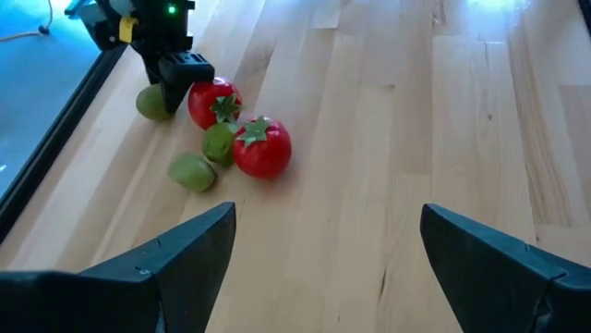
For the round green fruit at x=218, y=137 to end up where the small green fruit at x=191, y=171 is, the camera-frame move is 28 mm to the left, 41 mm down and 11 mm back.
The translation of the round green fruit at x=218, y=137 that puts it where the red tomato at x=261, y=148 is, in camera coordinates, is 56 mm to the right, 16 mm down and 39 mm back.
